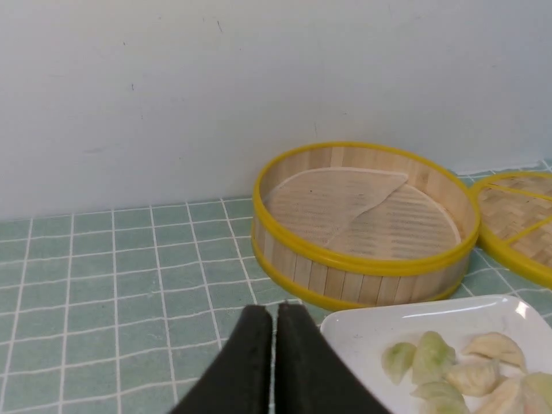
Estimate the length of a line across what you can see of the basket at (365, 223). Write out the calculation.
Physical span ≈ 25.6 cm
Opposite edges: (252, 226), (478, 226)
Apparent span = 478 − 252 = 226 px
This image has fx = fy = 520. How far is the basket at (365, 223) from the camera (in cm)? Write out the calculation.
Distance = focal length × physical span / apparent span = 520 × 25.6 / 226 = 58.9 cm
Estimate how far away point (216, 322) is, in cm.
52.5
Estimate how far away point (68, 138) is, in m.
0.620
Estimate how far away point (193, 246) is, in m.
0.622
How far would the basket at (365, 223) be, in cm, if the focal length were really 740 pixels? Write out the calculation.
Distance = focal length × physical span / apparent span = 740 × 25.6 / 226 = 83.8 cm
